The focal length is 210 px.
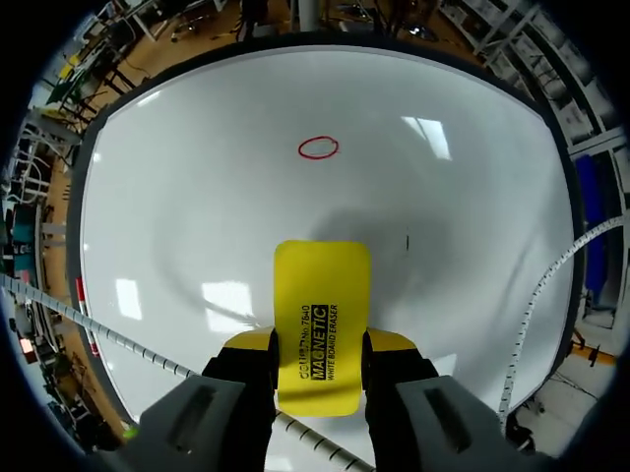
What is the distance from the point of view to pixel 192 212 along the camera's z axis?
0.523 feet

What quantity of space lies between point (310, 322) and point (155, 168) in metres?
0.219

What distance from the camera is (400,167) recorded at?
0.535 feet

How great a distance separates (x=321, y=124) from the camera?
16.3 cm

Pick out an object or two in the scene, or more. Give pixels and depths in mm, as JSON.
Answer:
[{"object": "eraser", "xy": [322, 296], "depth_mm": 92}]

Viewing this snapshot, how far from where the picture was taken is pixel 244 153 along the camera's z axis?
0.162 metres

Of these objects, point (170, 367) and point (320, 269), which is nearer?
point (320, 269)

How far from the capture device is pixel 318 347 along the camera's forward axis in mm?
90

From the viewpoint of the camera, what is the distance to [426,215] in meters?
0.162

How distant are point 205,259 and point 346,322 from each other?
0.430 ft

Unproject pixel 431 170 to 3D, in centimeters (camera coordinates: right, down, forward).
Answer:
(10.3, -6.5, 16.4)

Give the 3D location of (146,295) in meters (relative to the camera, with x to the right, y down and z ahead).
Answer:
(-0.184, 0.058, 0.156)

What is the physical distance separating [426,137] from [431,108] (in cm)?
4.4

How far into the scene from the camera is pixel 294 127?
163 millimetres

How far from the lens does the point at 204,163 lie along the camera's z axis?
0.528ft

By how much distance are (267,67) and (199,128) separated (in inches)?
4.00

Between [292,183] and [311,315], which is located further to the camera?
[292,183]
